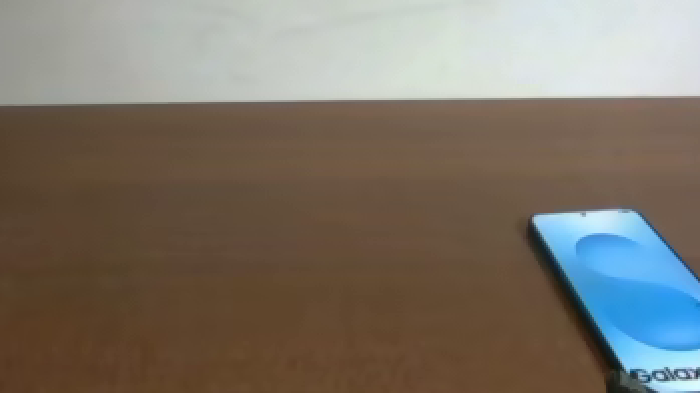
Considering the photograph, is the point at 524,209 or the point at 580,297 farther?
the point at 524,209

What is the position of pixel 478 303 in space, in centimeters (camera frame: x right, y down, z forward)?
(7.3, 6.2, 38.3)

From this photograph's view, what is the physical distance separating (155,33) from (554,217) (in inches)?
15.01

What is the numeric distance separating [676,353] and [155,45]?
48.0cm

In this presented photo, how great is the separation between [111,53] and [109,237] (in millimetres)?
238

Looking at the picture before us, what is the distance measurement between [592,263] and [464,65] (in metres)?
0.277

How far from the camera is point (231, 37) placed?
59.3 cm

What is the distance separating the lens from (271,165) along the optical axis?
1.699ft

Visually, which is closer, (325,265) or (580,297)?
(580,297)

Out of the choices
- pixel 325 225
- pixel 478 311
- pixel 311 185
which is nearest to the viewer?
pixel 478 311

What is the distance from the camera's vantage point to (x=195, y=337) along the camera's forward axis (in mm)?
350

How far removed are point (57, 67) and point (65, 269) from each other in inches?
10.93

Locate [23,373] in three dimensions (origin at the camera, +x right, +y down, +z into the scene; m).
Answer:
(-0.168, 0.091, 0.321)

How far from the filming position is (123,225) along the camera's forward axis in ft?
1.441

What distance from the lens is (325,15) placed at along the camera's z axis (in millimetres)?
589

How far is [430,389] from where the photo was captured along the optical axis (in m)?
0.325

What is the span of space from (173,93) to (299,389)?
15.06 inches

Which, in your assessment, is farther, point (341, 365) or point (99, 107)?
point (99, 107)

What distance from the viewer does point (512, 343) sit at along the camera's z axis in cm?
35.5

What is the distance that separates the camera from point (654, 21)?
61.4cm

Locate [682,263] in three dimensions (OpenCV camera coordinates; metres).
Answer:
(0.199, 0.040, 0.406)

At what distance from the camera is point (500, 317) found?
0.373m

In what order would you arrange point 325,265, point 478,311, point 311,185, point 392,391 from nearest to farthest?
point 392,391
point 478,311
point 325,265
point 311,185
